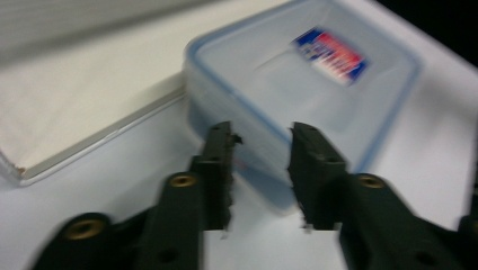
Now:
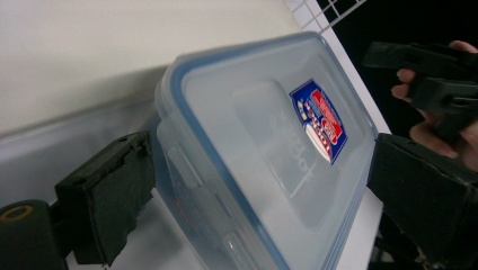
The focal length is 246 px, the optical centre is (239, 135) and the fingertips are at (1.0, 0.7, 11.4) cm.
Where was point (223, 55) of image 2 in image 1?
[227, 29]
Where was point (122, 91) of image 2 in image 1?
[167, 90]
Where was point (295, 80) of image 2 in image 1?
[298, 30]
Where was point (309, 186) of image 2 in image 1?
[323, 107]
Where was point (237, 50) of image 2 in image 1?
[238, 23]
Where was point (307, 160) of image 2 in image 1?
[318, 89]
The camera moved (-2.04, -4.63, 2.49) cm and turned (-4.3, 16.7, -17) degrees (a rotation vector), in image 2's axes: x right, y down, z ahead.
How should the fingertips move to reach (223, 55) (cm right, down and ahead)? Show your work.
Same point in image 1: (227, 29)
Lens distortion: small
Without the rotation = (227, 29) rotated by (4.3, -16.7, 17) degrees = (189, -8)
Disparity in y = -8 - 55 = -63 px
Pixels from centre = -8 - 135 = -143 px
Depth = (focal length × move down - pixels from centre × move ahead) / disparity = (246 × (-4.63) - (-143) × 2.49) / (-63) = (-1138.98 - (-356.07)) / (-63) = -782.91 / (-63) = 12.4 cm
Right of the camera = (x - centre x) × depth / focal length = (223 - 239) × 12.4 / 246 = -0.8 cm
Down from the camera = (y - centre y) × depth / focal length = (55 - 135) × 12.4 / 246 = -4.0 cm
From the fingertips = (right, down, depth) - fingertips = (-0.8, -4.0, 12.4) - (1.0, 0.7, 11.4) = (-1.8, -4.7, 1.0) cm
Between the fingers? no
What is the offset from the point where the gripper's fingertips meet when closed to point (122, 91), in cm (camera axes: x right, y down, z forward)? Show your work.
Same point in image 1: (167, 90)
Lens distortion: small
Without the rotation = (167, 90) rotated by (4.3, -16.7, 17) degrees = (101, 29)
Disparity in y = 29 - 91 = -62 px
Pixels from centre = 29 - 135 = -106 px
Depth = (focal length × move down - pixels from centre × move ahead) / disparity = (246 × (-4.63) - (-106) × 2.49) / (-62) = (-1138.98 - (-263.94)) / (-62) = -875.04 / (-62) = 14.1 cm
Right of the camera = (x - centre x) × depth / focal length = (122 - 239) × 14.1 / 246 = -6.7 cm
Down from the camera = (y - centre y) × depth / focal length = (91 - 135) × 14.1 / 246 = -2.5 cm
From the fingertips = (right, down, depth) - fingertips = (-6.7, -2.5, 14.1) - (1.0, 0.7, 11.4) = (-7.7, -3.2, 2.7) cm
Between the fingers? no
